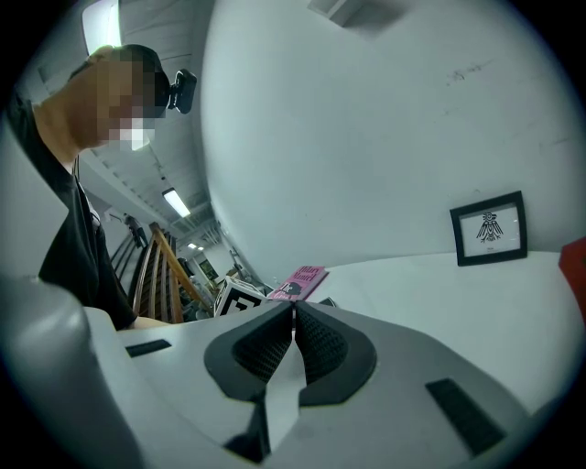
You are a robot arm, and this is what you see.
**Which is farther out, the spot at pixel (351, 183) or the spot at pixel (392, 121)?**
the spot at pixel (351, 183)

**What distance separates the spot at pixel (371, 252) from the camera?**
396 mm

**What distance separates the spot at pixel (246, 121) from the camera?**
498 mm

**The spot at pixel (391, 315) is how far from the camera?**
205 mm

